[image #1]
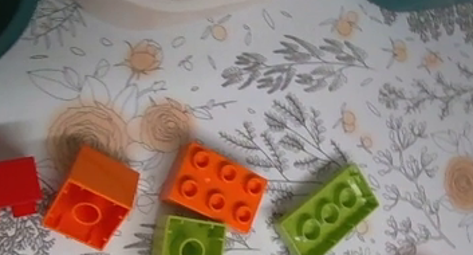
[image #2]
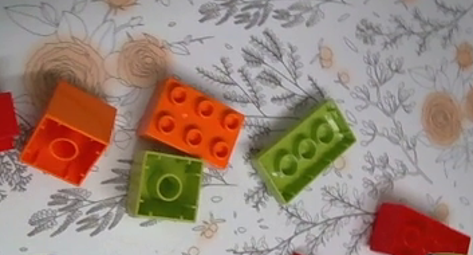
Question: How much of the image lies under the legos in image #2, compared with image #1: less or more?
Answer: more

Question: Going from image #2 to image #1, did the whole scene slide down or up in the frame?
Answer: down

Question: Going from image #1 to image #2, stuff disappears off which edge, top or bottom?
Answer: top

